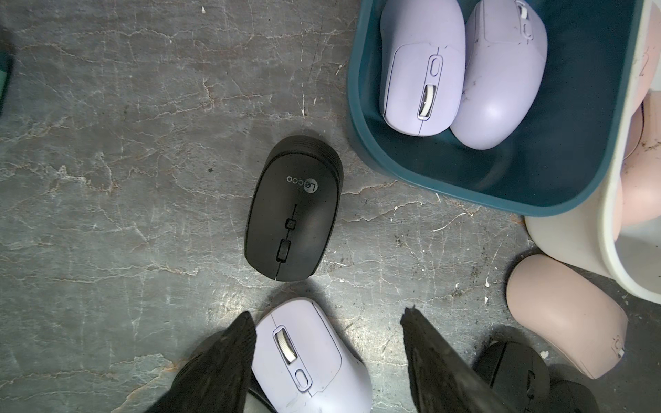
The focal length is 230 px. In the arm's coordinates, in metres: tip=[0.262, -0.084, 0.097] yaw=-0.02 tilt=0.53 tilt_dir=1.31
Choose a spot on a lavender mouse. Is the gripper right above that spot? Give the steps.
Lavender mouse: pixel (307, 357)
Spot straight below the gripper: (314, 271)
Gap right in the picture ≈ -0.006 m
Gap up in the picture ≈ -0.044 m
Picture right, in the arm's axes = (cos(yaw), sin(yaw)) = (cos(-0.02), sin(-0.02)) = (1.000, -0.020)
Picture up, in the arm's axes = (-sin(yaw), cos(yaw)) = (0.020, 1.000)
Move = gap right × picture right + gap up × picture up = -0.006 × (1.000, -0.020) + (-0.044) × (0.020, 1.000) = (-0.007, -0.044) m
Target = tip + move = (0.262, -0.084) + (-0.007, -0.044) = (0.255, -0.128) m
Length of the move = √((-0.007)² + (-0.044)²) = 0.045 m
Lined up (within 0.02 m)? 0.045 ≥ 0.02, so no
